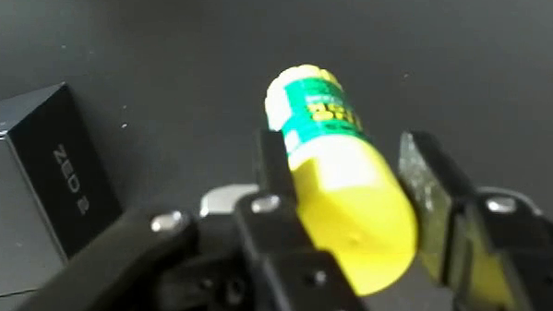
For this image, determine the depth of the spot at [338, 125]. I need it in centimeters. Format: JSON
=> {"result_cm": 18.2}
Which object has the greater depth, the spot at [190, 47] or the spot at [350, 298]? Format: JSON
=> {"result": "spot at [190, 47]"}
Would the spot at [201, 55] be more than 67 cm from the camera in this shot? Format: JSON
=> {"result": false}
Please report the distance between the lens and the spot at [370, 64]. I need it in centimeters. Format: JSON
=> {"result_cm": 39.1}
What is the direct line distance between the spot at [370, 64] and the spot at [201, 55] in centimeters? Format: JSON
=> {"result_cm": 10.0}
